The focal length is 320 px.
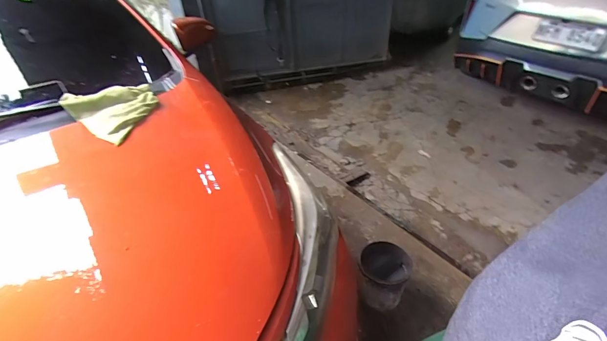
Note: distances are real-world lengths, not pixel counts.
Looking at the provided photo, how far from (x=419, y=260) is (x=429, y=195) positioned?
670 millimetres

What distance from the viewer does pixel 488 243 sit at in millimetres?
1940

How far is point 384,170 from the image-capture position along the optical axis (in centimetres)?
247.7

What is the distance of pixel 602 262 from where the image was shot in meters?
0.243

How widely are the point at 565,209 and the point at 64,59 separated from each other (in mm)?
1458

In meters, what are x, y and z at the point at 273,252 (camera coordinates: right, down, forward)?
(-0.066, 0.183, 0.717)

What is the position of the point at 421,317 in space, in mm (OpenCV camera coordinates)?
(534, 666, 1461)

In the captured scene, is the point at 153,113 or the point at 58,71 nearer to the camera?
the point at 153,113

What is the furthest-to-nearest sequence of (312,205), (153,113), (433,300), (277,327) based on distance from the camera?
(433,300) > (153,113) > (312,205) > (277,327)

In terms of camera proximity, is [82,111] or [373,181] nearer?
[82,111]

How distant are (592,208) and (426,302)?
1414 mm

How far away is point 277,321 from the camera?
0.640 metres

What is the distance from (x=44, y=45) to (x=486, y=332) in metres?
1.527

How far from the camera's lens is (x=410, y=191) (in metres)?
2.269

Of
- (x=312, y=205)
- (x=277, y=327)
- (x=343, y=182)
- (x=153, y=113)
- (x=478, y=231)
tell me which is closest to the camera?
(x=277, y=327)

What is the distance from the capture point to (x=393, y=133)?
9.333 feet

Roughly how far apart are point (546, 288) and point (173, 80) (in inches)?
47.63

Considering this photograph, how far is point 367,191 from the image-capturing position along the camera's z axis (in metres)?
2.285

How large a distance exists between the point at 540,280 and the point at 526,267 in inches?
0.98

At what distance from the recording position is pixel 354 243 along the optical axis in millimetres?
1852

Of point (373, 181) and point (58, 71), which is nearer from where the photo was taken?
point (58, 71)

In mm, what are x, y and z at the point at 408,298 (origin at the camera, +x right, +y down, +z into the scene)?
(500, 612, 1542)

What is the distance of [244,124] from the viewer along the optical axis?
3.331 ft
